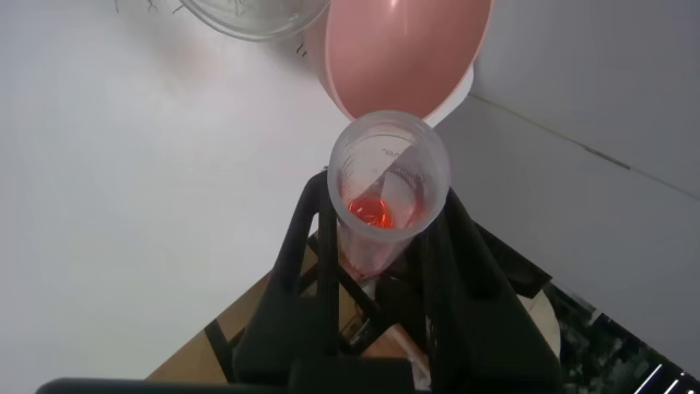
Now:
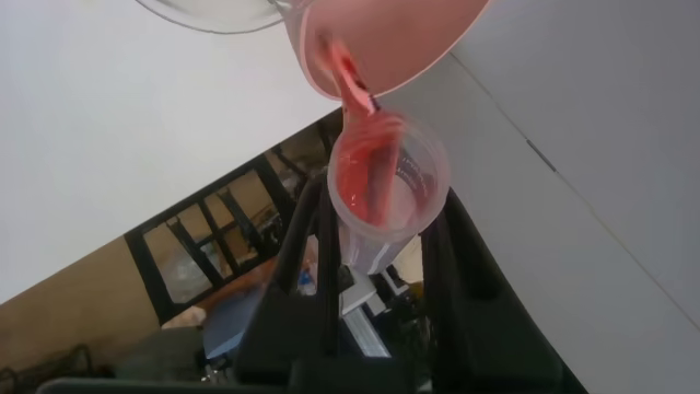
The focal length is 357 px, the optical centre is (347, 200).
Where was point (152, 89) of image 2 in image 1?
[223, 166]
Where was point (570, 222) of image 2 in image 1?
[676, 220]
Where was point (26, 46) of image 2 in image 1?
[134, 141]
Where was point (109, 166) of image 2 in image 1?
[195, 246]
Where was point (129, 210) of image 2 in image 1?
[215, 294]
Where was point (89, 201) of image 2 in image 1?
[181, 285]
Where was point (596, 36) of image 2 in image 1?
[604, 19]
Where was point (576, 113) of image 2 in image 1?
[621, 97]
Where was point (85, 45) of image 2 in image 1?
[172, 134]
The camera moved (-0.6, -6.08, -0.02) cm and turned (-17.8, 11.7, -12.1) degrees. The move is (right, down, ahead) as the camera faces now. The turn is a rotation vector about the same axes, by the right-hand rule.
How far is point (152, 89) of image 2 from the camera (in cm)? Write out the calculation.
Same point in image 1: (223, 166)
Lens distortion: small
Without the rotation = (223, 166) rotated by (17.8, -11.7, 12.1) degrees = (141, -4)
Parallax in y = -4 - 89 = -93 px
Pixels from centre = -4 - 200 = -204 px
Depth = (focal length * move down - pixels from centre * move ahead) / parallax = (357 * (-6.08) - (-204) * (-0.02)) / (-93) = (-2170.56 - 4.08) / (-93) = -2174.64 / (-93) = 23.4 cm
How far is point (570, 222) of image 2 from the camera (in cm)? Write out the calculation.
Same point in image 1: (676, 220)
Lens distortion: small
Without the rotation = (676, 220) rotated by (17.8, -11.7, 12.1) degrees = (564, 166)
Parallax in y = 166 - 222 = -56 px
Pixels from centre = 166 - 200 = -34 px
Depth = (focal length * move down - pixels from centre * move ahead) / parallax = (357 * (-6.08) - (-34) * (-0.02)) / (-56) = (-2170.56 - 0.68) / (-56) = -2171.24 / (-56) = 38.8 cm
